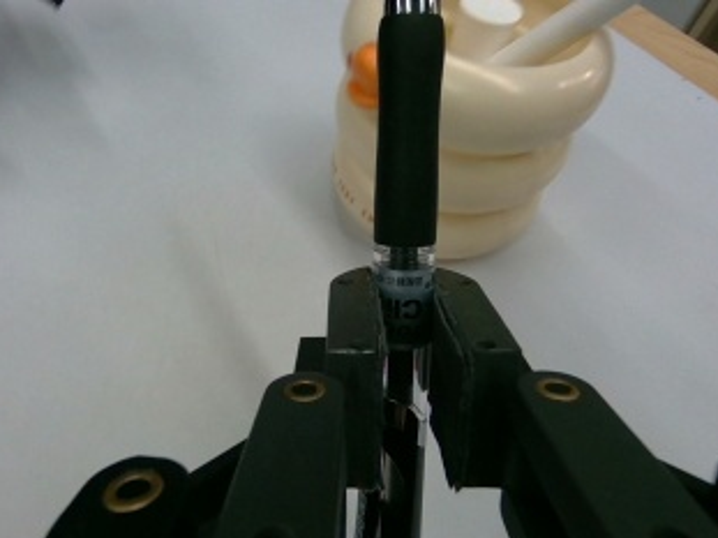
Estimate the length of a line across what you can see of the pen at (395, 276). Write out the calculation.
True size ≈ 1.1 cm
Opposite edges: (375, 275), (432, 278)
Size in the image = √((432 − 375)² + (278 − 275)²) = 57 px
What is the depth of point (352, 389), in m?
0.07
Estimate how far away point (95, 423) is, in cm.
18.4
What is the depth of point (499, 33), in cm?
19.2
